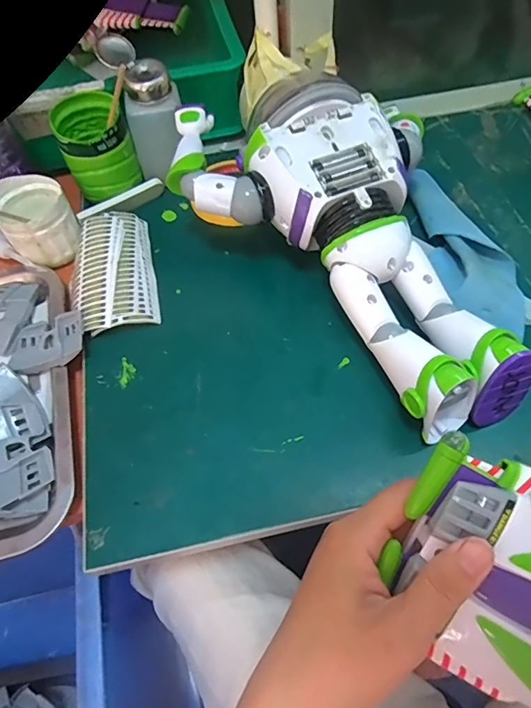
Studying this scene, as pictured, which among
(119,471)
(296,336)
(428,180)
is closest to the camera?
(119,471)

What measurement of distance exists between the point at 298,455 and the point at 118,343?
17.1 cm

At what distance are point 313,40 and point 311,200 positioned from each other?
0.20 meters

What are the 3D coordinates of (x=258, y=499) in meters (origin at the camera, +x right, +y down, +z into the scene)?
(-0.005, 0.096, 0.298)

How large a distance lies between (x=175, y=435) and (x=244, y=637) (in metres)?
0.17

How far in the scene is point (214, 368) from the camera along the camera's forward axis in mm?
354

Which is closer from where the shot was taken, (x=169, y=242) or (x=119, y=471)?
(x=119, y=471)

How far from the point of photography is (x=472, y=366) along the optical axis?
0.30 metres

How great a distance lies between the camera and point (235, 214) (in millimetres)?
358

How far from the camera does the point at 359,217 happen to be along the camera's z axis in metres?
0.34

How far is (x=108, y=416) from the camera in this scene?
33.8 cm

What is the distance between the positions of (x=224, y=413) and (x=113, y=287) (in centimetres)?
14.4

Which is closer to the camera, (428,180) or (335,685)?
(335,685)

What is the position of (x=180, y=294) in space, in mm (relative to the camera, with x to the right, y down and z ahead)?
(-74, -52, 394)

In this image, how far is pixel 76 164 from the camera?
41.1 cm

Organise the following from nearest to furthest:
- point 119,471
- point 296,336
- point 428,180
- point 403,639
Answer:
point 403,639 < point 119,471 < point 296,336 < point 428,180

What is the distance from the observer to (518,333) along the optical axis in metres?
0.36

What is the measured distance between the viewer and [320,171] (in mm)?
340

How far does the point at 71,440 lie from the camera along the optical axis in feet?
1.09

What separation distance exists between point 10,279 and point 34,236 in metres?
0.05

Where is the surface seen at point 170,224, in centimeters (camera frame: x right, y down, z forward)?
(-9.3, -12.7, 44.1)

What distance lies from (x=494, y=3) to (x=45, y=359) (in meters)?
1.23

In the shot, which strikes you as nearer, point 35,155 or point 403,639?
point 403,639
